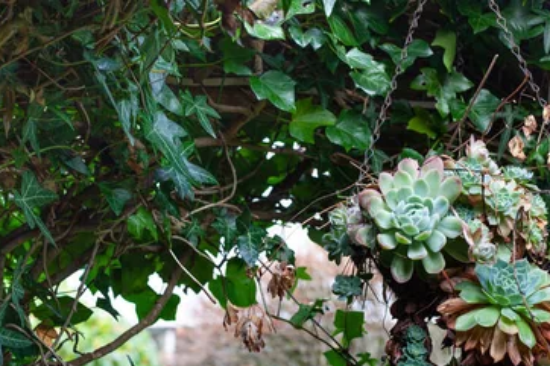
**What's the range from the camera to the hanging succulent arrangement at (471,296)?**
167.2 cm.

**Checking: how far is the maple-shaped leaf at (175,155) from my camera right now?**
181.6 cm.

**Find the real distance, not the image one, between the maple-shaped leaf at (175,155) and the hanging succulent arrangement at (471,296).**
39.0 cm.

